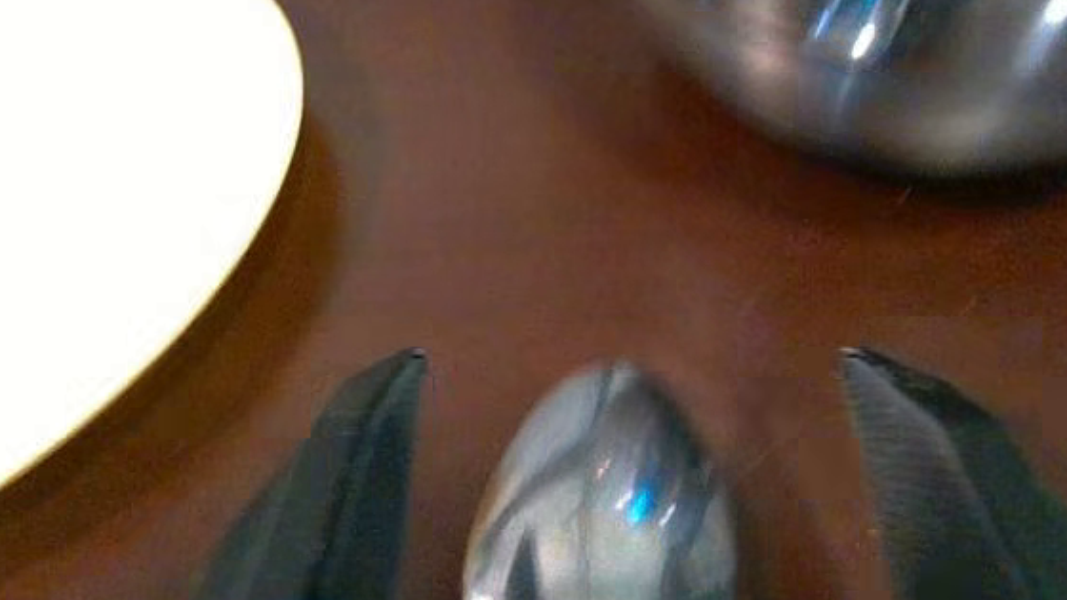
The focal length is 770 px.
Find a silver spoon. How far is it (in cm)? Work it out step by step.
Location: (599, 576)
Edge pixels: (467, 553), (734, 553)
Apparent size = 734 - 467 = 267 px
True size ≈ 3.5 cm
Distance = focal length × true size / apparent size = 770 × 3.5 / 267 = 10.1 cm
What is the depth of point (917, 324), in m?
0.14
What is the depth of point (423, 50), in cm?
20.3
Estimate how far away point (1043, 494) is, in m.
0.07
